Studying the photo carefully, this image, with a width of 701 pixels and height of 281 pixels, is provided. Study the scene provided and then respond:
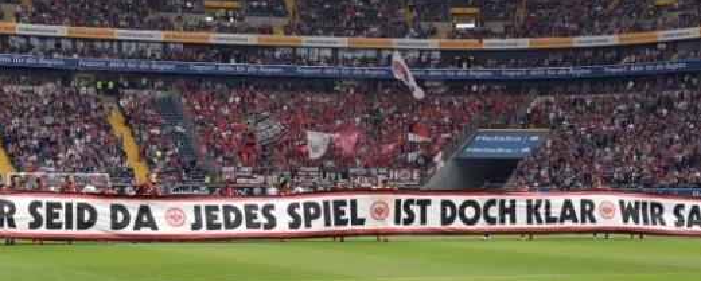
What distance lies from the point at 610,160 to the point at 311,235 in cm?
4509

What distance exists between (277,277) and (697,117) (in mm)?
58856

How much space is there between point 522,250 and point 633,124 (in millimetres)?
50880

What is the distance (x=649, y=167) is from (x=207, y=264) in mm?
50560

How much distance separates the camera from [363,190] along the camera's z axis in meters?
32.9

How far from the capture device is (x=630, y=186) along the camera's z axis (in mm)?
69882

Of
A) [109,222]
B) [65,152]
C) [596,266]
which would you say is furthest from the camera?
[65,152]

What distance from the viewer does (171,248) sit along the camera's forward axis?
29.6 metres

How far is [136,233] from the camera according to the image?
3054 cm

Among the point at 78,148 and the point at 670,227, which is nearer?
the point at 670,227

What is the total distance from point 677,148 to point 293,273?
5360 centimetres

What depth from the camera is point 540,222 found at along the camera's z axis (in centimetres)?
3423

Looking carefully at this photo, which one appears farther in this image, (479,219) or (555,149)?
(555,149)

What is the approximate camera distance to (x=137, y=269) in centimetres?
2249

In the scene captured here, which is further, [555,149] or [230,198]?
[555,149]

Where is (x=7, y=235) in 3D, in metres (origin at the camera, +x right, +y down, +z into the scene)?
(-7.66, 2.14, 29.47)

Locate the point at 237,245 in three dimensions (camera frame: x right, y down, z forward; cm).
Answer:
(-265, 246, 3072)

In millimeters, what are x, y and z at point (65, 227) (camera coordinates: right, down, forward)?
(-6472, 1988, 29903)

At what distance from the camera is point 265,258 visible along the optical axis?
997 inches

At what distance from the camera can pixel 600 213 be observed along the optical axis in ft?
113

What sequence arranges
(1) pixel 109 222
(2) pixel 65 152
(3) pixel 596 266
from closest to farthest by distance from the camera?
(3) pixel 596 266, (1) pixel 109 222, (2) pixel 65 152

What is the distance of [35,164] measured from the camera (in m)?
72.0

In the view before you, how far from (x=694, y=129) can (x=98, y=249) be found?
5152 cm
